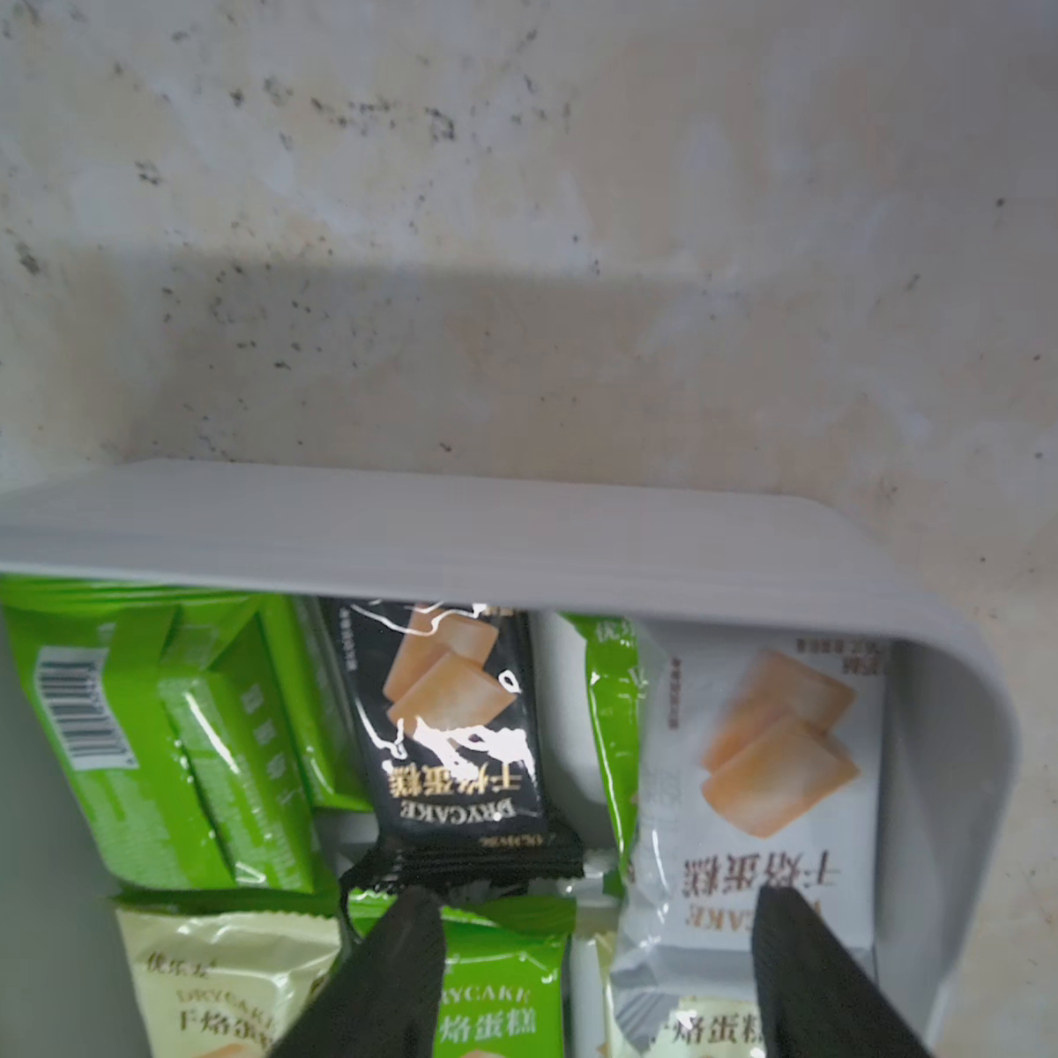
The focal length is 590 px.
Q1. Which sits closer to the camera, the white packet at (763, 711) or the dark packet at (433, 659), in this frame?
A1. The white packet

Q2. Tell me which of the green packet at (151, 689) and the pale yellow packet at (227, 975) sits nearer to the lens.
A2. The green packet

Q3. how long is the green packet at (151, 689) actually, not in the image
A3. 0.061 m

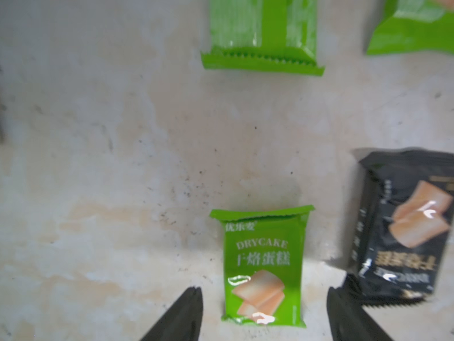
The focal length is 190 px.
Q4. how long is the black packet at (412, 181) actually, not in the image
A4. 0.079 m

